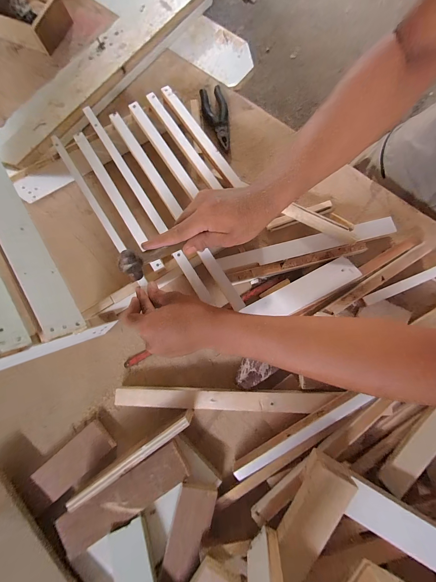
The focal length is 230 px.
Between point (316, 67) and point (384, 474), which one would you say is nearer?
point (384, 474)

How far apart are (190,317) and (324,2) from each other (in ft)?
7.60

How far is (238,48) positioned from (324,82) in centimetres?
126.6

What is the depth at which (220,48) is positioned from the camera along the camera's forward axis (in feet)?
1.66

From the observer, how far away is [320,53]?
140.7 centimetres

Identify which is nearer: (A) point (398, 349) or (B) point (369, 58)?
(A) point (398, 349)

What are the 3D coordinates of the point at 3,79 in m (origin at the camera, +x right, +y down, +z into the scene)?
(-0.476, -0.470, 0.514)

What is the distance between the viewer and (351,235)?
39.6 cm

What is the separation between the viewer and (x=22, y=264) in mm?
307

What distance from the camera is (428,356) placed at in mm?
220

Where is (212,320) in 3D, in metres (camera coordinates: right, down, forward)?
(-0.006, 0.036, 0.282)

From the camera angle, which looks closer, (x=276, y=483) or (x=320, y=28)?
(x=276, y=483)

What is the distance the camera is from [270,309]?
0.38 m

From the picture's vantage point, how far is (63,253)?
0.45 metres

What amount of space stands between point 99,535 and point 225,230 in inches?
17.49

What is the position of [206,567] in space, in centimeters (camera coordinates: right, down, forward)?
(-1.5, 35.5, 29.8)

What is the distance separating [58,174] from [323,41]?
1.89m

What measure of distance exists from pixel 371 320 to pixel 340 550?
329 millimetres

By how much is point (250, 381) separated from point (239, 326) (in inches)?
5.25

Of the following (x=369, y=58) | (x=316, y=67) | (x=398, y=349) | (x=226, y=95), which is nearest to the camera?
(x=398, y=349)

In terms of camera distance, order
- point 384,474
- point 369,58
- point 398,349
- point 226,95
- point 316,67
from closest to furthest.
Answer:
point 398,349, point 369,58, point 384,474, point 226,95, point 316,67

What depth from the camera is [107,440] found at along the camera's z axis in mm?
356

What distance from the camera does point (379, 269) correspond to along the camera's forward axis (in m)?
0.40
